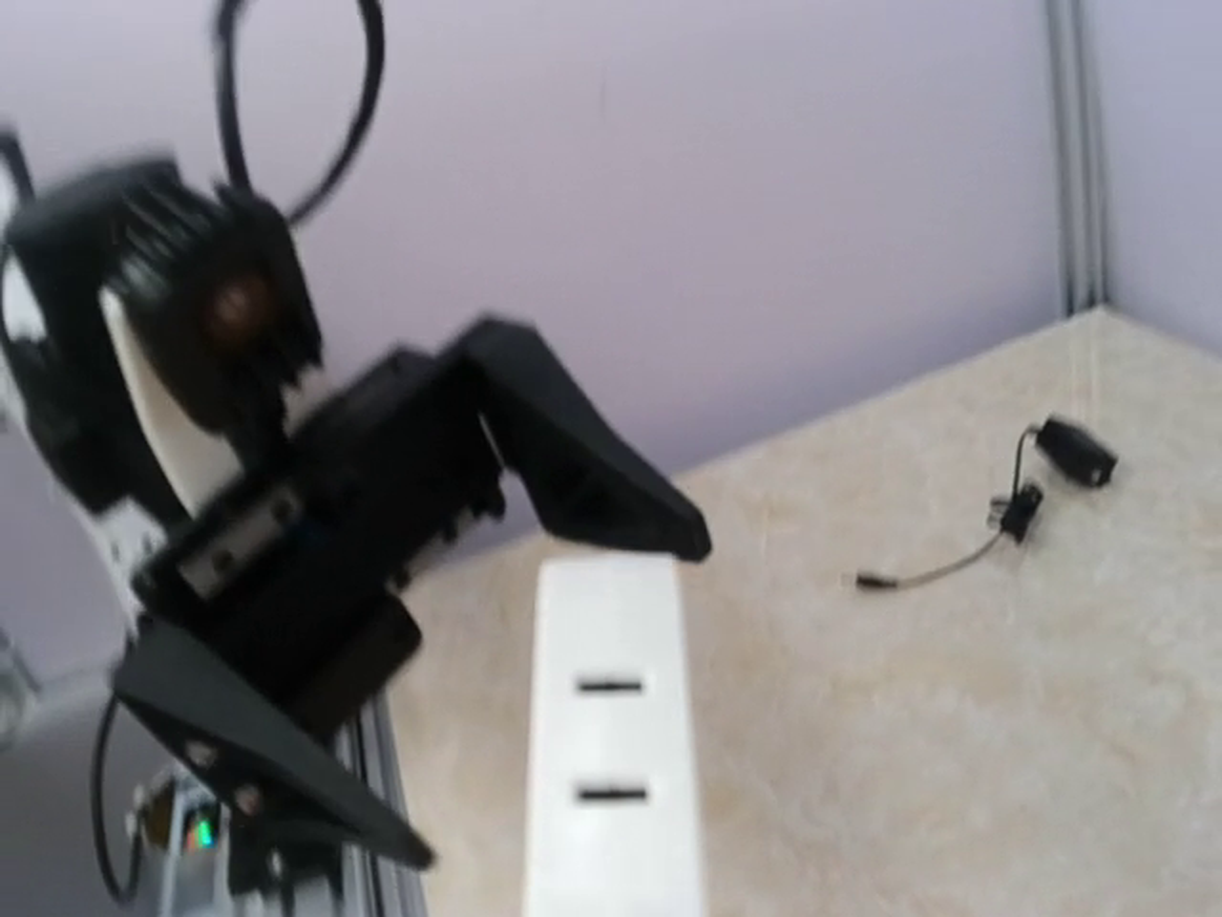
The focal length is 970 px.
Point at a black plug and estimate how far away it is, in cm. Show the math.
Pixel: (1079, 457)
Opposite edges: (1060, 469), (1091, 434)
Span in pixels = sqrt((1091 - 1060)**2 + (469 - 434)**2) = 47 px
Physical span ~ 3.2 cm
Depth = focal length * physical span / span in pixels = 970 * 3.2 / 47 = 66.0 cm
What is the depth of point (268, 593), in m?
0.24
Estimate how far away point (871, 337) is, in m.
0.84
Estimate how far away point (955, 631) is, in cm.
55.9
